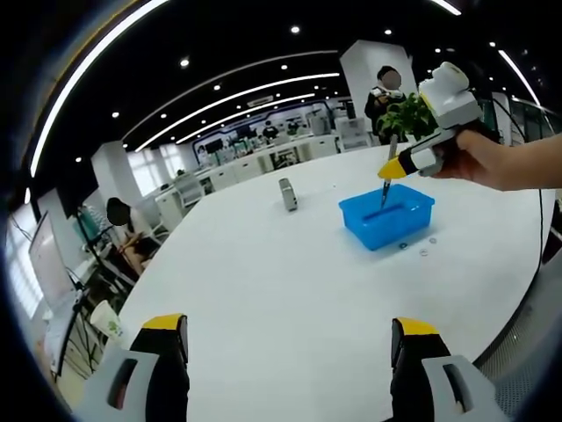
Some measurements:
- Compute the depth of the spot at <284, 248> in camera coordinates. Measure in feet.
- 1.2 feet
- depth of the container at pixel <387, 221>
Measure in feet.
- 0.9 feet
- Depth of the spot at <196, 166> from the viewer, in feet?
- 15.8 feet
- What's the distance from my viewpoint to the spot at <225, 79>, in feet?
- 9.3 feet
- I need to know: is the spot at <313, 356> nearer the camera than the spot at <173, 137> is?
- Yes
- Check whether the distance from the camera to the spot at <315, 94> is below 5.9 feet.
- No
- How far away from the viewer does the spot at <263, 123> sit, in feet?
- 14.8 feet
